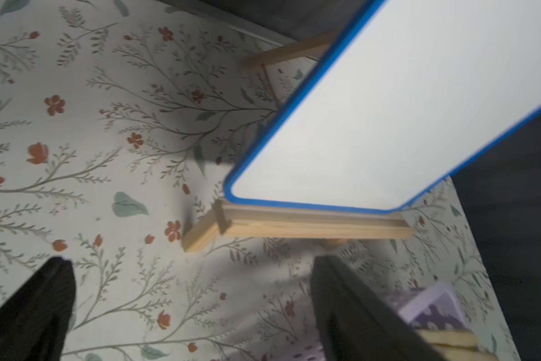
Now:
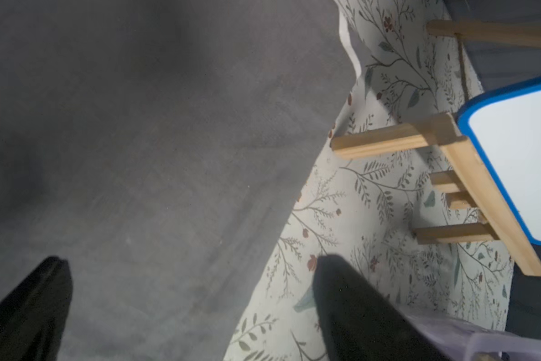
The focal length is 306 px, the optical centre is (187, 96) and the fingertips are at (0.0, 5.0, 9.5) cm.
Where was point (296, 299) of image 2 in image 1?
out of view
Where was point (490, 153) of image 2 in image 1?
[279, 197]
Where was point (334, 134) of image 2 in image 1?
[183, 231]
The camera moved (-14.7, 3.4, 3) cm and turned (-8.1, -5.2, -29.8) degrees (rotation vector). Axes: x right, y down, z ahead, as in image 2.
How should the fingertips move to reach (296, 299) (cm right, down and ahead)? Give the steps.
In image 1: out of view, so can't triangulate
Depth ≈ 22.9 cm
Right of the camera ≈ 8.2 cm
Down from the camera ≈ 14.2 cm
From the fingertips = (right, down, depth) - fingertips = (8.2, 14.2, 22.9) - (0.0, 5.0, 9.5) = (8.2, 9.2, 13.4) cm
Would closing now pinch that exact spot? no
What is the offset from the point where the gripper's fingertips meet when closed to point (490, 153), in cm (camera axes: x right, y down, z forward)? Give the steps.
In image 1: (279, 197)
Lens distortion: small
Without the rotation = (279, 197) rotated by (8.1, 5.2, 29.8) degrees = (253, 192)
Shift in x = 253 - 490 = -237 px
Pixels from centre = 253 - 187 = 66 px
Depth = (focal length * move right - pixels from centre * move ahead) / shift = (306 * (-14.7) - 66 * 3) / (-237) = (-4498.2 - 198) / (-237) = -4696.2 / (-237) = 19.8 cm
Right of the camera ≈ 19.6 cm
Down from the camera ≈ 3.5 cm
From the fingertips = (right, down, depth) - fingertips = (19.6, 3.5, 19.8) - (0.0, 5.0, 9.5) = (19.6, -1.5, 10.3) cm
Would closing now pinch that exact spot? no
